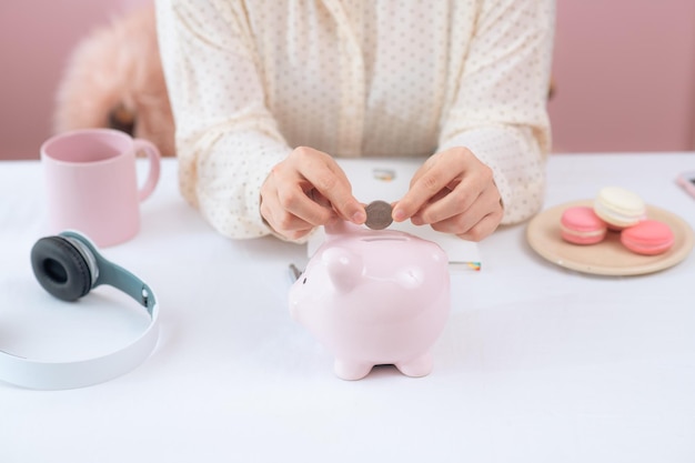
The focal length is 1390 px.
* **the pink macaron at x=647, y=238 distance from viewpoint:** 1.23 m
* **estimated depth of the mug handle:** 1.35 m
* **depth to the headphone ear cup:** 1.18 m
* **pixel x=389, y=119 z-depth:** 1.40 m
